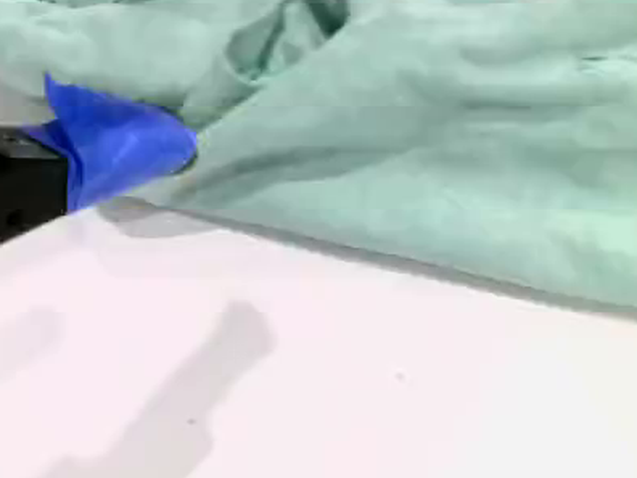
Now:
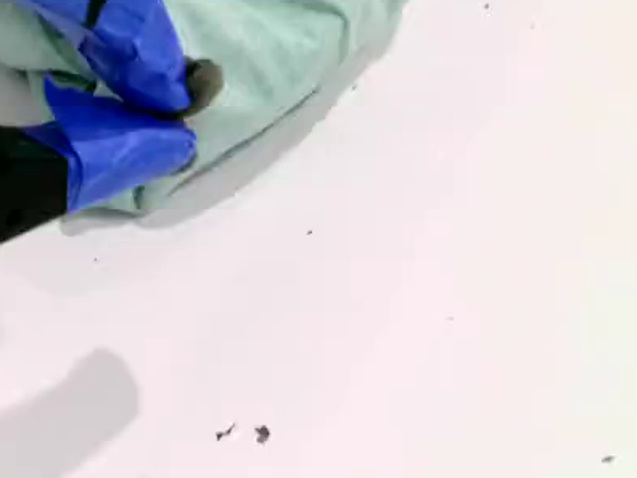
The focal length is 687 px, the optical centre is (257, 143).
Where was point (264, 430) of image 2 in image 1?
out of view
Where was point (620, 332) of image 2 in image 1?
out of view
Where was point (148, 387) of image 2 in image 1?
out of view
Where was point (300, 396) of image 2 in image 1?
out of view
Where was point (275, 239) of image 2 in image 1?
[367, 394]
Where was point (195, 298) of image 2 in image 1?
[289, 471]
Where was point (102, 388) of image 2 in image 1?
out of view
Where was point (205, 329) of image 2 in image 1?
out of view
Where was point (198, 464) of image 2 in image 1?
out of view
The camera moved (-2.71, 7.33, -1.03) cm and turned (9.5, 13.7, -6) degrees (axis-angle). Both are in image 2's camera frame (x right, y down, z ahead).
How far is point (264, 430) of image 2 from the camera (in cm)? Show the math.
Same point in image 1: out of view, so can't triangulate
Estimated depth ≈ 13.6 cm
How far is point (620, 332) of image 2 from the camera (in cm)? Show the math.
Same point in image 1: out of view, so can't triangulate
Estimated depth ≈ 15.6 cm
